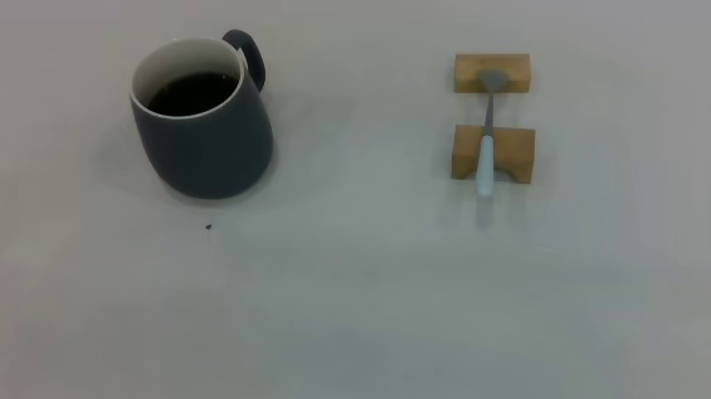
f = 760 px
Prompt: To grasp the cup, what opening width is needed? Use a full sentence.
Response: For the cup, the width is 9.1 centimetres.

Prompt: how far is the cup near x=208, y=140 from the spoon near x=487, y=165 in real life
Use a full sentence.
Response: The distance from the spoon to the cup is 20.2 centimetres.

